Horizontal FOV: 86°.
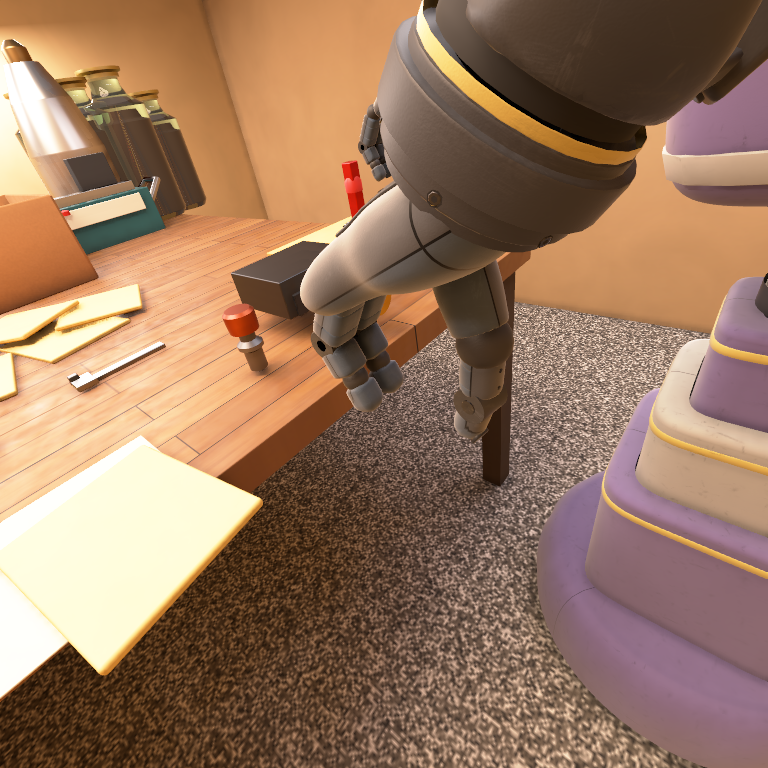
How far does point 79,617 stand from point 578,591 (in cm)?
81.4

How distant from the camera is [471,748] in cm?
78.2

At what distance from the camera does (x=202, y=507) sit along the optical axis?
38.3cm

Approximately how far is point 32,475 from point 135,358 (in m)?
0.246

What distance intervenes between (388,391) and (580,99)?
0.175m

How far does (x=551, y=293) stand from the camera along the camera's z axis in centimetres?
207.8

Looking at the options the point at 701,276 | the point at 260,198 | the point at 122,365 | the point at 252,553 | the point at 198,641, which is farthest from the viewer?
the point at 260,198

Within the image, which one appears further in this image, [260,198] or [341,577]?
[260,198]

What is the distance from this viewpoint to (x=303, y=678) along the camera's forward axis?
36.30 inches

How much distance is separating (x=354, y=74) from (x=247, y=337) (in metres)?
2.207

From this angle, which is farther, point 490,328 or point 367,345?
point 367,345

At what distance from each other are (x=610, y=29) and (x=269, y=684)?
1.169m

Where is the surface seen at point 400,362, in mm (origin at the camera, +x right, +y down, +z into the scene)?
(25, -33, 627)

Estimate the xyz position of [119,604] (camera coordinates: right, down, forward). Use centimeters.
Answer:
(-20.5, 17.1, 31.6)

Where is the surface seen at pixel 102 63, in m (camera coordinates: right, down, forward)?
(-1.538, -1.751, 2.227)

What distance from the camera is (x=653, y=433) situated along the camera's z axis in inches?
23.27

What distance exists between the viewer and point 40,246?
40.46 inches

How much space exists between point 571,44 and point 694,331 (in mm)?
2149

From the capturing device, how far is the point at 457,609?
99.0 cm

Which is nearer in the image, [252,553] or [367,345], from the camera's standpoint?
[367,345]

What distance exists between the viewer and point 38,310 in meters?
0.899

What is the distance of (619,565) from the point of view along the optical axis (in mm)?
710

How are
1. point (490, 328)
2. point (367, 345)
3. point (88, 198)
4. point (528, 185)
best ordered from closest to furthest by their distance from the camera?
point (528, 185), point (490, 328), point (367, 345), point (88, 198)
